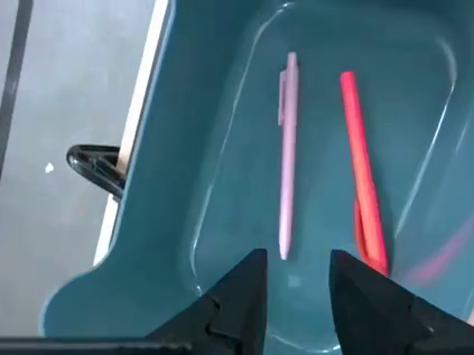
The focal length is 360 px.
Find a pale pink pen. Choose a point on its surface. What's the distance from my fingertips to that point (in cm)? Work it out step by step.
Where the fingertips would meet: at (305, 267), depth ≈ 11.0 cm
Pale pink pen: at (289, 74), depth ≈ 25.8 cm
Ahead = object depth - fingertip depth = 25.8 - 11.0 = 14.8 cm
Right of the fingertips ≈ 0.3 cm
Down from the fingertips ≈ -11.2 cm
Total distance = √(ahead² + right² + down²) = √(14.8² + 0.3² + (-11.2)²) = 18.6 cm
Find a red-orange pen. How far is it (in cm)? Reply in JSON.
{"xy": [370, 233], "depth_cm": 24.4}
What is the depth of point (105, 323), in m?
0.216
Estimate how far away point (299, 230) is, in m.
0.265
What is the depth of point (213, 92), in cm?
26.2
